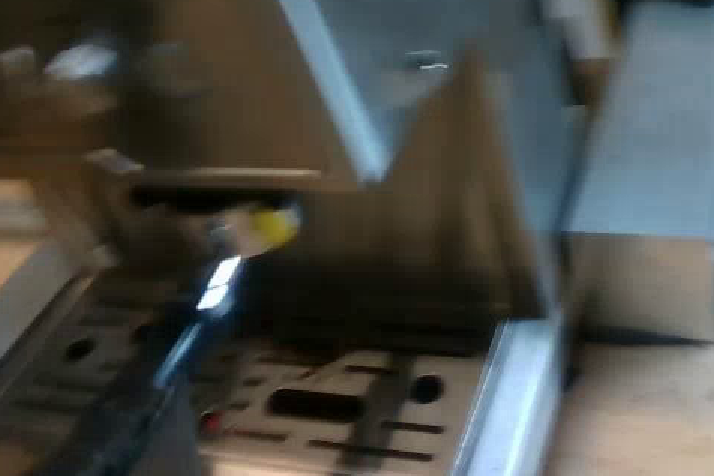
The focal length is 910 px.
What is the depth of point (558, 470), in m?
0.470
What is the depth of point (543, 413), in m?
0.457
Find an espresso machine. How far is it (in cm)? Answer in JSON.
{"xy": [209, 45], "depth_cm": 29.8}
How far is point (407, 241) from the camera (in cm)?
47.9
